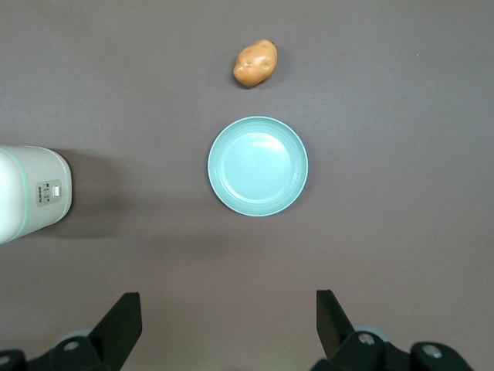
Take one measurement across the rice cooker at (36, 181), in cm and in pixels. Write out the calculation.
True span ≈ 15.2 cm
Edge pixels: (36, 147), (36, 230)
Span in the image = 230 − 147 = 83 px
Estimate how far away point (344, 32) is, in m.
0.583
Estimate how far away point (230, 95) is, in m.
0.599
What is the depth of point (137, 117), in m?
0.605
